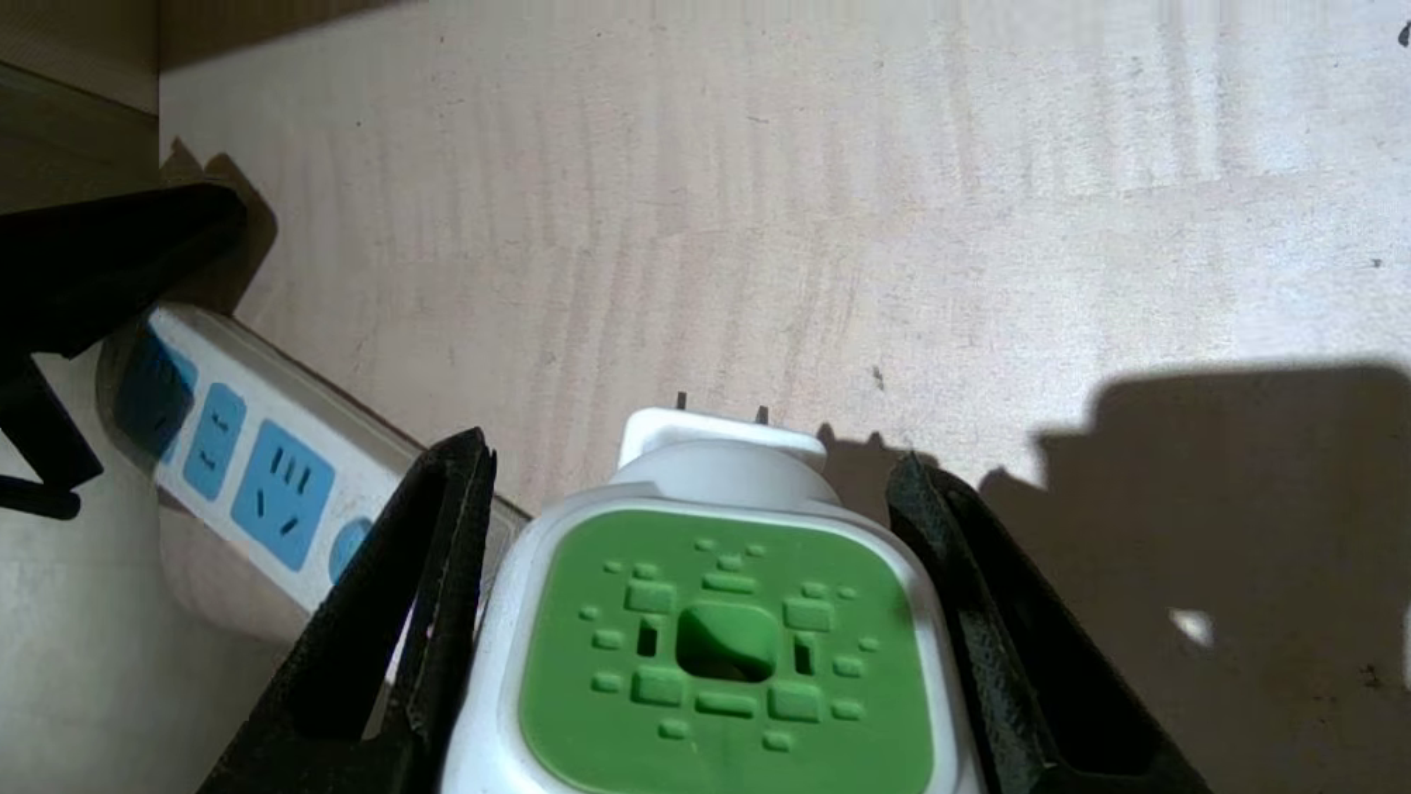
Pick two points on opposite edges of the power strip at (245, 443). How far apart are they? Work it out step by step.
Real size ≈ 6.1 cm
Edges: (196, 516), (297, 367)
Apparent size = √((297 − 196)² + (516 − 367)²) = 180 px
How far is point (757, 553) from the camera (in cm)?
8.9
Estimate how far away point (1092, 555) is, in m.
0.185
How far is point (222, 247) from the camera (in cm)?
31.1
